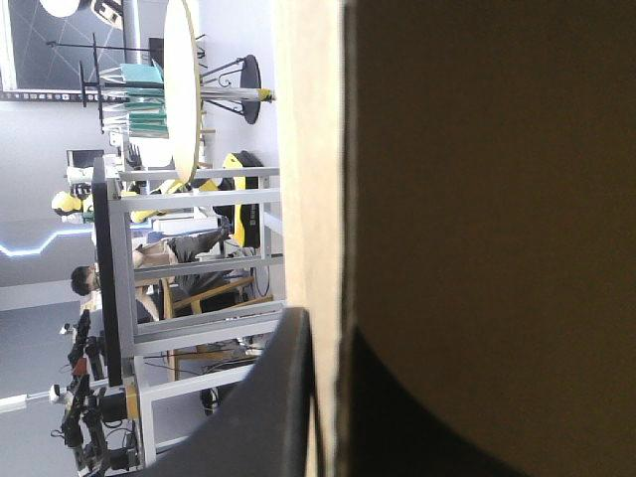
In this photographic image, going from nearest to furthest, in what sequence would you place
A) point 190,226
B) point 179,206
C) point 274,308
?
1. point 179,206
2. point 274,308
3. point 190,226

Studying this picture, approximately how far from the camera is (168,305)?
273.0cm

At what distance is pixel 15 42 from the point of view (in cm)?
337.9

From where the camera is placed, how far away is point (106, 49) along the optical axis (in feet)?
11.535

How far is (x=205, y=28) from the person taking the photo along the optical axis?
3592 millimetres

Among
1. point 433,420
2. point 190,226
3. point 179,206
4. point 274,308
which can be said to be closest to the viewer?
point 433,420

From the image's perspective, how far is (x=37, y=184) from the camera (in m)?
3.633

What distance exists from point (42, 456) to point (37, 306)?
1.419 meters

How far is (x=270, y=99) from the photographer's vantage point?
195.4 cm

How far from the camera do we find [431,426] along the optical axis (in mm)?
70

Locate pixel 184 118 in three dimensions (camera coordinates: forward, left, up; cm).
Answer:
(181.0, 47.7, 34.9)

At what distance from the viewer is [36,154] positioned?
3.589 m

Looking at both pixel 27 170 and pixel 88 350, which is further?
pixel 27 170

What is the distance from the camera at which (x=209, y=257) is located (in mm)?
3074

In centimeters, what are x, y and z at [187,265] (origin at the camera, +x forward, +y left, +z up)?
(253.3, 65.3, -26.9)

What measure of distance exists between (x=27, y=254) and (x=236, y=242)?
6.219 feet

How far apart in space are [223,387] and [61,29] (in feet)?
9.266

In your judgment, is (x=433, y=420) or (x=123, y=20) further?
(x=123, y=20)

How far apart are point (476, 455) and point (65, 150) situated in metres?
4.058

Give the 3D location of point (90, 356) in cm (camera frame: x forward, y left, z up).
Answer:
(185.6, 83.5, -53.4)

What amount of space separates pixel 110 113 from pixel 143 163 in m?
0.320

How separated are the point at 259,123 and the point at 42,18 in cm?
190.5

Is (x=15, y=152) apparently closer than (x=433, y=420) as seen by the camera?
No
